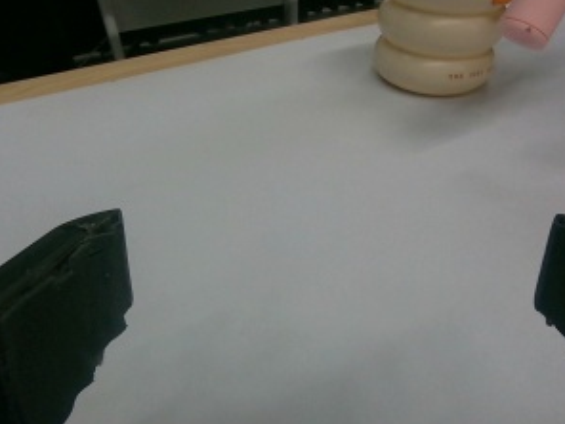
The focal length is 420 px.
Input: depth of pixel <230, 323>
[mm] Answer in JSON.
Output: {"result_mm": 189}
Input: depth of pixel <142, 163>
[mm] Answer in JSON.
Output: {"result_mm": 282}
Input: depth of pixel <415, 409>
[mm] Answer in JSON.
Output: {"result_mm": 157}
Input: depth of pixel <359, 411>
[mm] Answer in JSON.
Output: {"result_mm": 158}
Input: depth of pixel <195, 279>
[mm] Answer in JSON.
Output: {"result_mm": 207}
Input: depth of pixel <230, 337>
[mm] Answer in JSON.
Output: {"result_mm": 184}
